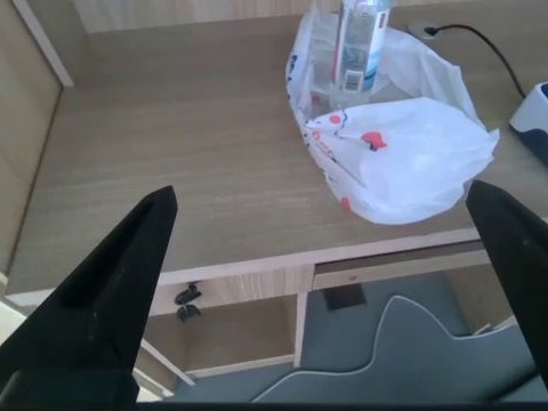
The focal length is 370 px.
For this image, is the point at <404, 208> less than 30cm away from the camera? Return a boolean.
False

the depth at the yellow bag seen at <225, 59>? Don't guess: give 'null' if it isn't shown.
null

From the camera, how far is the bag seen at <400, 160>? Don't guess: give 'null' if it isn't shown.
Roughly 34.4cm

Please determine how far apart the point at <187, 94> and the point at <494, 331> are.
Roughly 101.3cm

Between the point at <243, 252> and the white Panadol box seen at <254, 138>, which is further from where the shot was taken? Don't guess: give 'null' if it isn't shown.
null

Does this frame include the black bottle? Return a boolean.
False

